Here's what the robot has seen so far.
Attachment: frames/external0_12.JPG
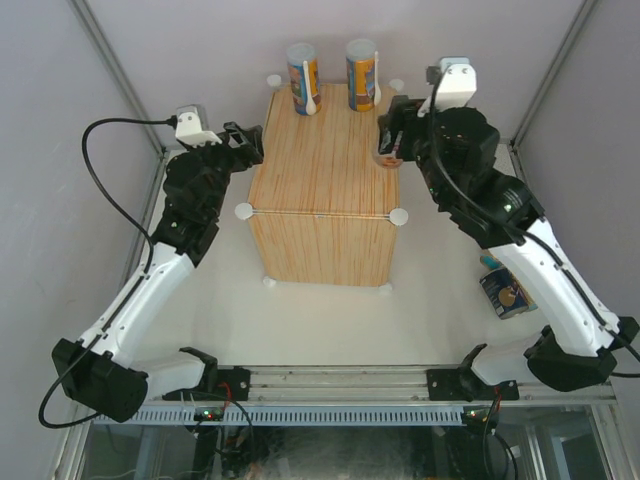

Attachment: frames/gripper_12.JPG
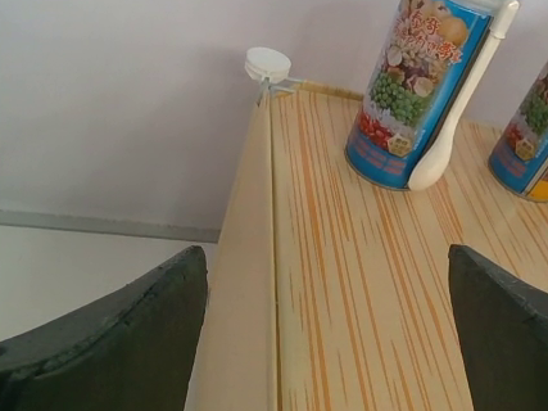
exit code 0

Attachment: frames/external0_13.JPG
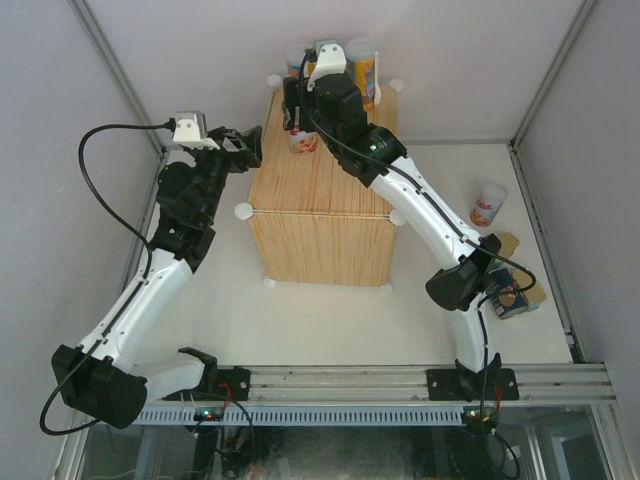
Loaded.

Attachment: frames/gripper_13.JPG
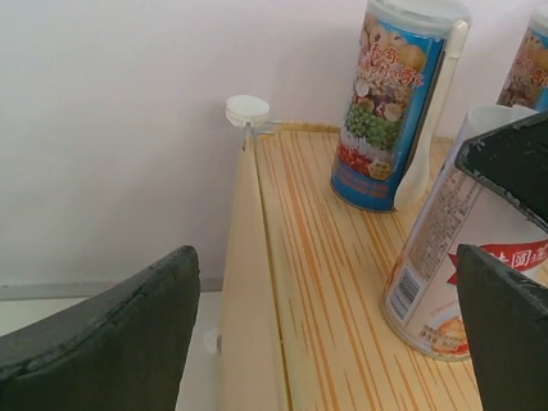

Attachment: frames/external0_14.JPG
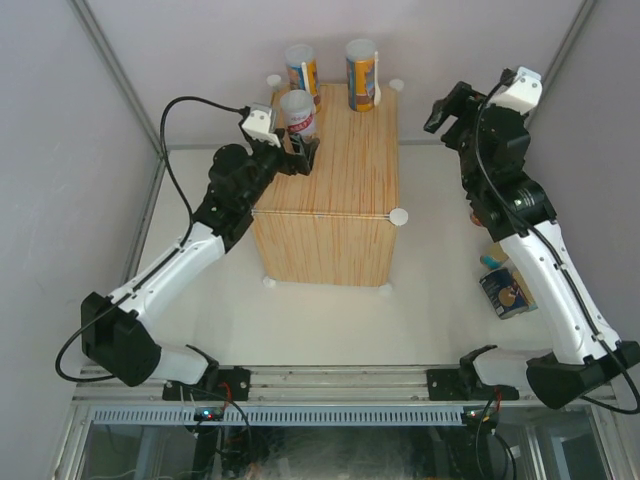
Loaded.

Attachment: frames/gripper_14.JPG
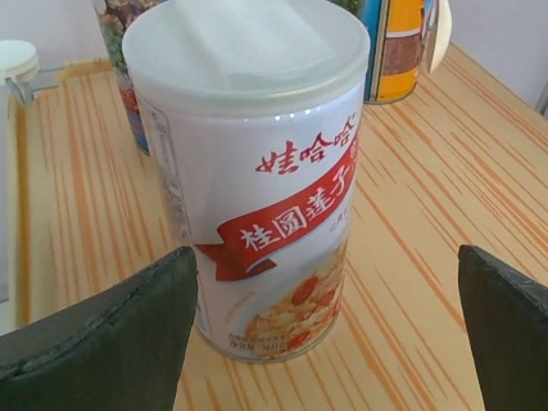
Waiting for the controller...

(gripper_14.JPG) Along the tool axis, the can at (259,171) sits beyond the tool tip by 0.005 metres.
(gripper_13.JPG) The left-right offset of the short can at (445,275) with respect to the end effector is 0.055 metres right.
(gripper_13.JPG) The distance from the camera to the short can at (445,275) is 0.236 metres.
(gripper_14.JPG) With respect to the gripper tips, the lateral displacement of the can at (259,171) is 0.016 metres left.
